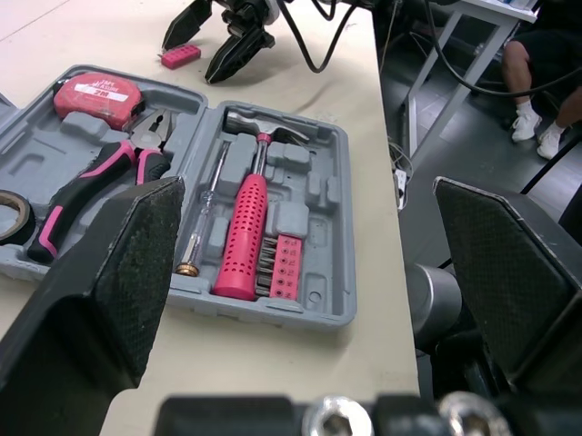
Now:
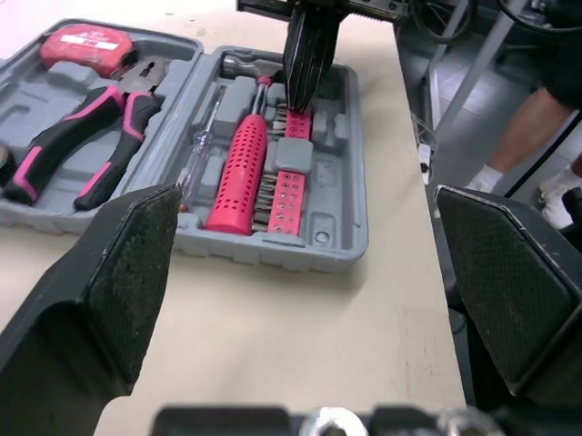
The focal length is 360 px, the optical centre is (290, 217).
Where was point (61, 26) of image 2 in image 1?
[73, 72]
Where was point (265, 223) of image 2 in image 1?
[267, 287]
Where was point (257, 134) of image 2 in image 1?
[260, 196]
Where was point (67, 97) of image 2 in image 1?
[80, 148]
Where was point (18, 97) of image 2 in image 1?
[32, 145]
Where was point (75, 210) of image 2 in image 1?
hidden
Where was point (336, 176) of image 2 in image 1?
[327, 236]
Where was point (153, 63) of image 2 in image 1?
[161, 116]
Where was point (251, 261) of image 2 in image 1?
[254, 321]
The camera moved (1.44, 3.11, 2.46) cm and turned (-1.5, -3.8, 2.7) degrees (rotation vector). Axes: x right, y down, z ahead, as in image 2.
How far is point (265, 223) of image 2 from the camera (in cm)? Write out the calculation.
Same point in image 1: (267, 287)
Lens distortion: small
Without the rotation = (267, 287) rotated by (1.5, 3.8, -2.7) degrees = (294, 278)
Parallax in y = 278 - 223 = 55 px
Pixels from centre = 278 - 217 = 61 px
Depth = (focal length · move down - pixels from centre · move ahead) / parallax = (360 · 3.11 - 61 · 2.46) / 55 = (1119.6 - 150.06) / 55 = 969.54 / 55 = 17.6 cm
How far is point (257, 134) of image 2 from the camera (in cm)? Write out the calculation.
Same point in image 1: (260, 196)
Lens distortion: small
Without the rotation = (260, 196) rotated by (1.5, 3.8, -2.7) degrees = (283, 187)
Parallax in y = 187 - 134 = 53 px
Pixels from centre = 187 - 217 = -30 px
Depth = (focal length · move down - pixels from centre · move ahead) / parallax = (360 · 3.11 - (-30) · 2.46) / 53 = (1119.6 - (-73.8)) / 53 = 1193.4 / 53 = 22.5 cm
